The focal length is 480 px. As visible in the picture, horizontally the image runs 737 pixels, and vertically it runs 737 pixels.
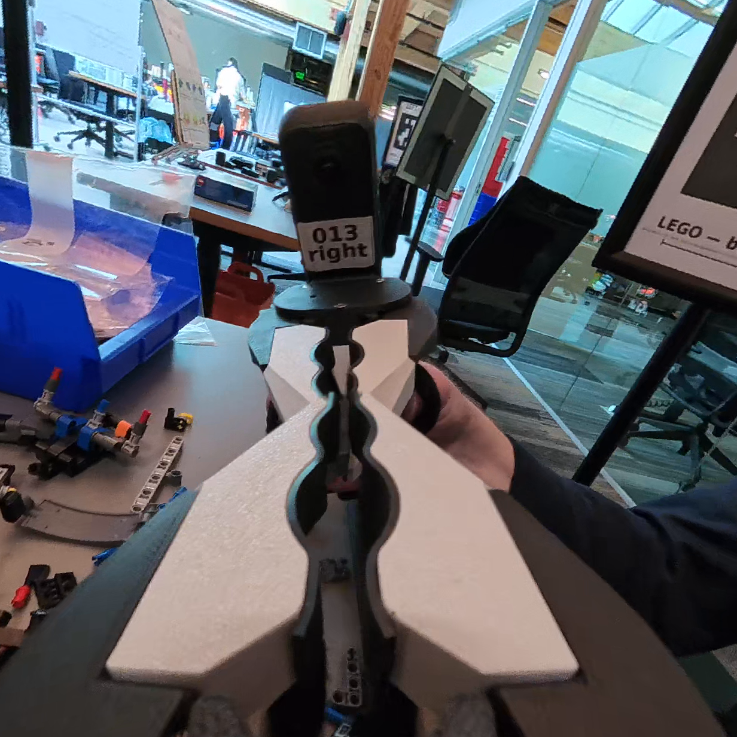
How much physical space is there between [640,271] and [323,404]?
58.5cm

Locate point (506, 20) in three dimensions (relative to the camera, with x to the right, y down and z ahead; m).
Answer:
(1.301, -3.227, 5.327)

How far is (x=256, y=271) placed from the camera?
7.881 feet

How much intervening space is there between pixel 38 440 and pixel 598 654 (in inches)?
13.29

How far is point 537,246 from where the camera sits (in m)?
1.99

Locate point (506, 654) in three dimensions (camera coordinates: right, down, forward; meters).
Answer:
(0.019, 0.039, 0.061)

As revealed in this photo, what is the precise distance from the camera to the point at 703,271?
0.56 m

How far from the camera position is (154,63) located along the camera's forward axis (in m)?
5.36

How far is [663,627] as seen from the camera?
0.37 meters

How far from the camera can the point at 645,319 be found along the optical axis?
14.541ft

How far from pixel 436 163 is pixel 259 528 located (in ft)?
5.80

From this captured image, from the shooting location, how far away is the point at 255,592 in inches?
2.69

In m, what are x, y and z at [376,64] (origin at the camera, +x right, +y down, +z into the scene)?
(0.039, -2.007, 3.704)

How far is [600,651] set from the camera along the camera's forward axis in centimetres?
6.1

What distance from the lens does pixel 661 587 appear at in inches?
14.60

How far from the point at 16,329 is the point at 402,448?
0.32 meters
